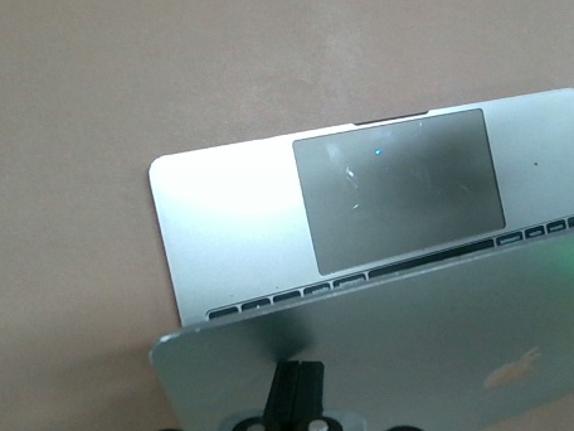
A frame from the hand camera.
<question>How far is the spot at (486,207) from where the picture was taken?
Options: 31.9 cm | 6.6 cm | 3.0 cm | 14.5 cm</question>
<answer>31.9 cm</answer>
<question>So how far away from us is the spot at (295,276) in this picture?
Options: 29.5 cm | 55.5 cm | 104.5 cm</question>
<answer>29.5 cm</answer>
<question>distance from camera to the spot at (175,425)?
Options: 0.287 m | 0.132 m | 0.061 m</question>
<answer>0.287 m</answer>
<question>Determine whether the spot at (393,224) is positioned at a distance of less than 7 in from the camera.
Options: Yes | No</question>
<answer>No</answer>
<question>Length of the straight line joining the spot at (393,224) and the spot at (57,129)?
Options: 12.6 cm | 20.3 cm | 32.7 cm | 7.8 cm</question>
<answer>20.3 cm</answer>
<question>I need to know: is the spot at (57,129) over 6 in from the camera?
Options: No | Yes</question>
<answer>Yes</answer>
